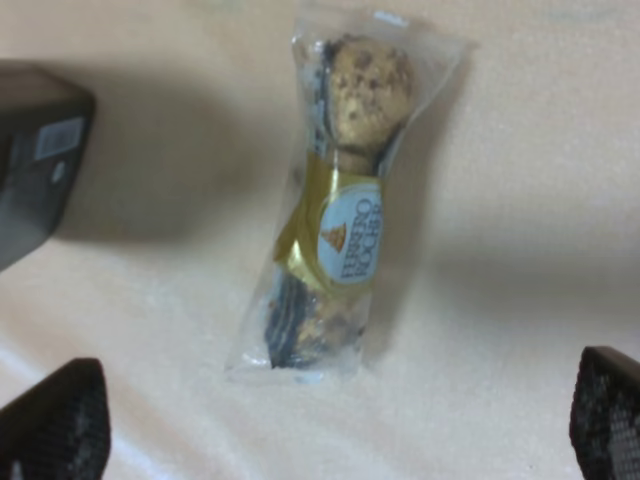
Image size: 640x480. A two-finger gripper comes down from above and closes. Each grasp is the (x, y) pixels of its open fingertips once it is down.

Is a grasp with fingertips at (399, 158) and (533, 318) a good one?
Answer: No

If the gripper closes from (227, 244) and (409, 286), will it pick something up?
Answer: Yes

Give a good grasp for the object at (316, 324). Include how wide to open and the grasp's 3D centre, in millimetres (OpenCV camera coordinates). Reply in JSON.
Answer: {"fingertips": [[251, 208], [407, 239]], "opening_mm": 59, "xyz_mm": [3, -6, 224]}

